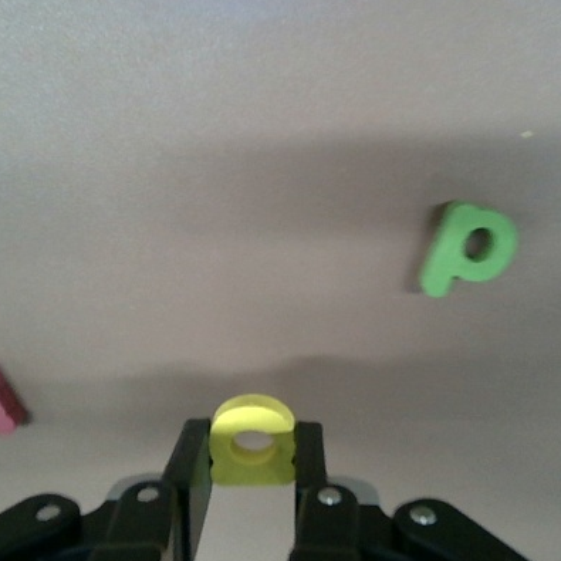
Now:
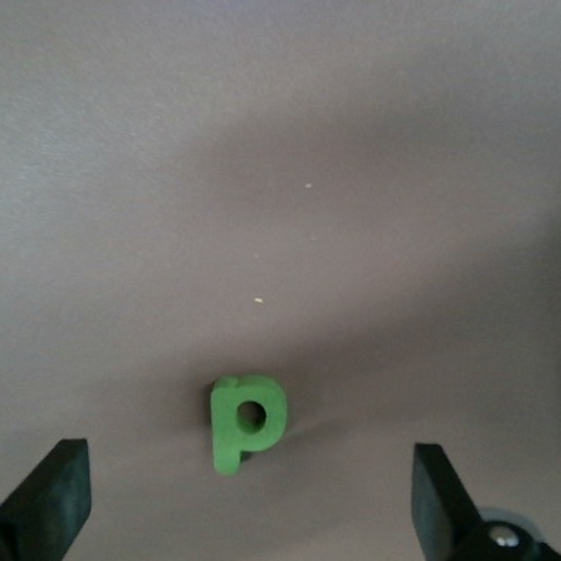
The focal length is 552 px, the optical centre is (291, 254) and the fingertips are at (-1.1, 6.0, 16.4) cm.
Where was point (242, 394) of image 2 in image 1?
[481, 218]
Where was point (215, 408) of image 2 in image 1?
[448, 225]
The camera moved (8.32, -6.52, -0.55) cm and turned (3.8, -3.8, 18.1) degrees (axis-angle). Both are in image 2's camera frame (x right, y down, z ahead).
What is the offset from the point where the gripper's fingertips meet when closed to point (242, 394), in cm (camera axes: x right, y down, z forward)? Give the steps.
Same point in image 1: (481, 218)
Lens distortion: small
Corrected for the turn = (481, 218) rotated by (-3.8, 3.8, -18.1) degrees = (506, 190)
Shift in x = 506 - 242 = 264 px
Pixels from centre = 506 - 291 = 215 px
Depth = (focal length · move right - pixels from centre · move ahead) / shift = (552 · 8.32 - 215 · (-0.55)) / 264 = (4592.64 - (-118.25)) / 264 = 4710.89 / 264 = 17.8 cm
Right of the camera = (x - centre x) · depth / focal length = (242 - 291) · 17.8 / 552 = -1.6 cm
Down from the camera = (y - centre y) · depth / focal length = (394 - 254) · 17.8 / 552 = 4.5 cm
From the fingertips = (right, down, depth) - fingertips = (-1.6, 4.5, 17.8) - (-1.1, 6.0, 16.4) = (-0.5, -1.5, 1.4) cm
Between the fingers? no
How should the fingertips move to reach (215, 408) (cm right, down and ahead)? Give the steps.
Same point in image 1: (448, 225)
Lens distortion: small
Corrected for the turn = (448, 225) rotated by (-3.8, 3.8, -18.1) degrees = (476, 207)
Shift in x = 476 - 215 = 261 px
Pixels from centre = 476 - 291 = 185 px
Depth = (focal length · move right - pixels from centre · move ahead) / shift = (552 · 8.32 - 185 · (-0.55)) / 261 = (4592.64 - (-101.75)) / 261 = 4694.39 / 261 = 18.0 cm
Right of the camera = (x - centre x) · depth / focal length = (215 - 291) · 18.0 / 552 = -2.5 cm
Down from the camera = (y - centre y) · depth / focal length = (408 - 254) · 18.0 / 552 = 5.0 cm
From the fingertips = (right, down, depth) - fingertips = (-2.5, 5.0, 18.0) - (-1.1, 6.0, 16.4) = (-1.4, -1.0, 1.6) cm
Between the fingers? no
